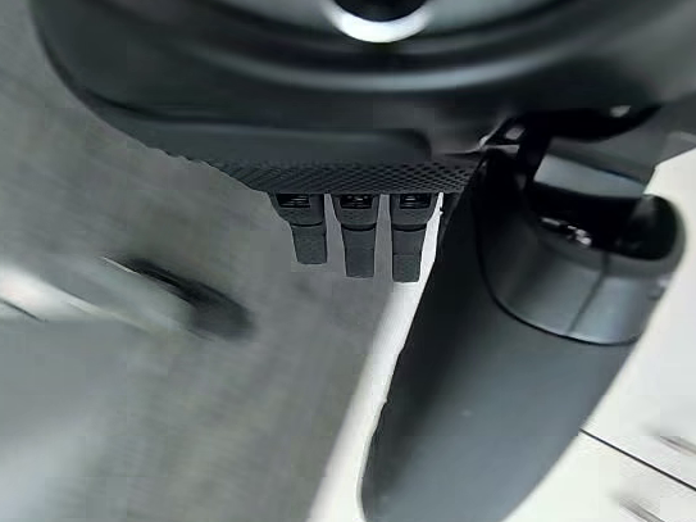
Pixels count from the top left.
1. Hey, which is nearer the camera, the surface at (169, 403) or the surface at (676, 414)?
surface at (676, 414)
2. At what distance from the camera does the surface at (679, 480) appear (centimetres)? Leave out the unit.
26.2
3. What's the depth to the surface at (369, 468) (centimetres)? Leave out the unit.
9.6
